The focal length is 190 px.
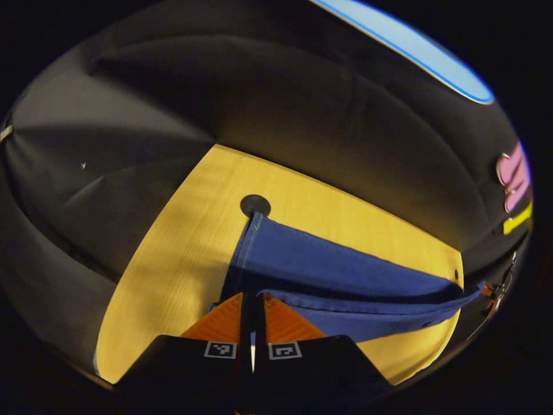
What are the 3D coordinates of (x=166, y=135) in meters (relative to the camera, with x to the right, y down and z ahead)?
(-0.180, -0.139, 0.252)

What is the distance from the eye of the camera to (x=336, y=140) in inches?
9.45

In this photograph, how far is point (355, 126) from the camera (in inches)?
7.96

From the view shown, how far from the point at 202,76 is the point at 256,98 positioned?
7.7 centimetres

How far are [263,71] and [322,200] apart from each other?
0.815ft

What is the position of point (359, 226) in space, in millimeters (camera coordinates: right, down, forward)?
(153, 38, 319)

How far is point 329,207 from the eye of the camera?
32.0 cm

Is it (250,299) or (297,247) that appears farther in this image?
(297,247)

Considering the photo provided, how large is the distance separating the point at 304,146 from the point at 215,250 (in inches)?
8.41

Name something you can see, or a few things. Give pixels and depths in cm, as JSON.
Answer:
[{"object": "jeans", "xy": [325, 271], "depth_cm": 24.6}, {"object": "wooden table", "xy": [163, 271], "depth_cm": 18.5}]

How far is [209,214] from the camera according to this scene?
0.809ft

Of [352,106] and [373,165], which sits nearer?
[352,106]

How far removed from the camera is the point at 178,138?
10.53 inches

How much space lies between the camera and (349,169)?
29.5 centimetres

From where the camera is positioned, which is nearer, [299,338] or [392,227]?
[299,338]

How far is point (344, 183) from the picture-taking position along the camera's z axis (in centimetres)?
33.2

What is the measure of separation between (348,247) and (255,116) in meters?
0.262

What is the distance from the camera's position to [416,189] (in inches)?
10.96
